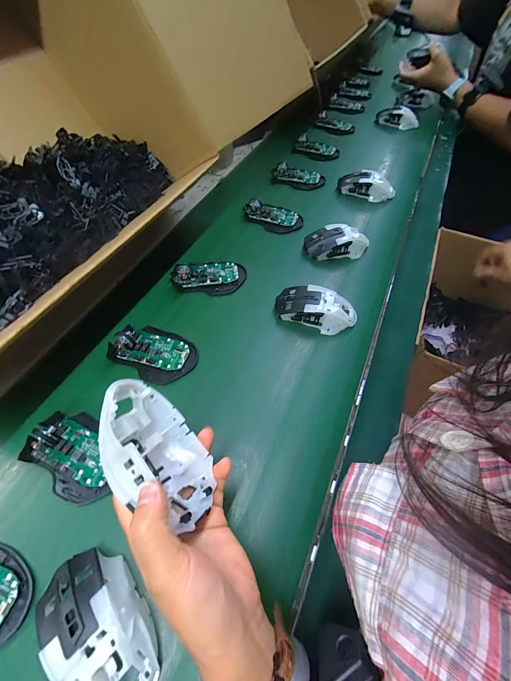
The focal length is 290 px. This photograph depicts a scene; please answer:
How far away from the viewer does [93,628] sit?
0.714 ft

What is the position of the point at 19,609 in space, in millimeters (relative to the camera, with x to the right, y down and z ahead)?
(-198, 226, 244)

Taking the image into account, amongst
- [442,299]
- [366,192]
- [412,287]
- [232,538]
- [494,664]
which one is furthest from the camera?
[442,299]

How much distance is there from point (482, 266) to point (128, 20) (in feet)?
2.162

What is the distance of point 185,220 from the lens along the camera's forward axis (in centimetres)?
54.5

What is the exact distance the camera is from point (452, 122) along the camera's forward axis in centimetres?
83.8

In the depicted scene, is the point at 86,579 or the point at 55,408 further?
the point at 55,408

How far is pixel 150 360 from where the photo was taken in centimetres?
37.1

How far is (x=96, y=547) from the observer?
0.266 metres

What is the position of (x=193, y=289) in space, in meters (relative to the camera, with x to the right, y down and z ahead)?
(-0.096, -0.080, 0.451)

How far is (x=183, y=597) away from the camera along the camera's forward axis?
0.158m

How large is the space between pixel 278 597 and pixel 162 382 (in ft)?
0.804

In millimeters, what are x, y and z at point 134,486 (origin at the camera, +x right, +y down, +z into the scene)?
(-82, 99, 197)

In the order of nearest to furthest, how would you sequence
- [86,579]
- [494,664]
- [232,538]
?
[494,664] < [232,538] < [86,579]

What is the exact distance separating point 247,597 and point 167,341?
286 mm

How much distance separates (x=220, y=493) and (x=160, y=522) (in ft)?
0.266

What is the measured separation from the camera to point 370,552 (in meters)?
0.180

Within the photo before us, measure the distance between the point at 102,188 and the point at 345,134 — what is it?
0.683 metres

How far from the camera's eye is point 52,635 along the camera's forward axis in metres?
0.218

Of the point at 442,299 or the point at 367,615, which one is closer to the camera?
the point at 367,615

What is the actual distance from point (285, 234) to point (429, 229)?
26.9 centimetres

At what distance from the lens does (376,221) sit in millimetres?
554

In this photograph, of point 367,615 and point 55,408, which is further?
point 55,408
